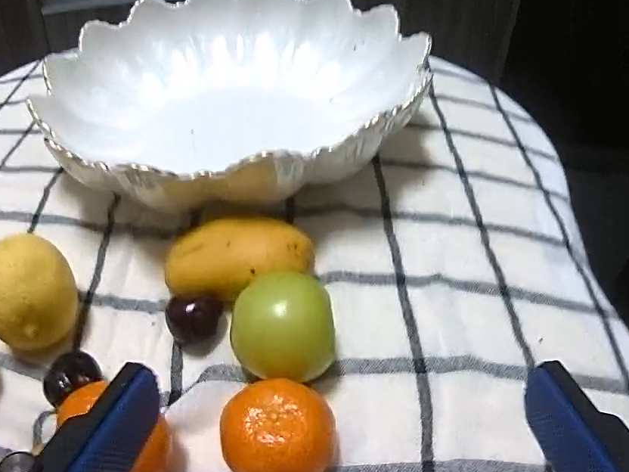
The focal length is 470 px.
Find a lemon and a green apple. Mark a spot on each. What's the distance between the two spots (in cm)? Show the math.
Lemon: pixel (25, 279), depth ≈ 17.8 cm
Green apple: pixel (281, 330), depth ≈ 18.2 cm
Difference across the image ≈ 12.3 cm
Depth difference = 18.2 − 17.8 = 0.4 cm
Straight-line distance = √(difference across the image² + depth difference²) = √(12.3² + 0.4²) = 12.3 cm
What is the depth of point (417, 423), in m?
0.196
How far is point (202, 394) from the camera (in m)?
0.198
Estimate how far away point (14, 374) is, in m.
0.189
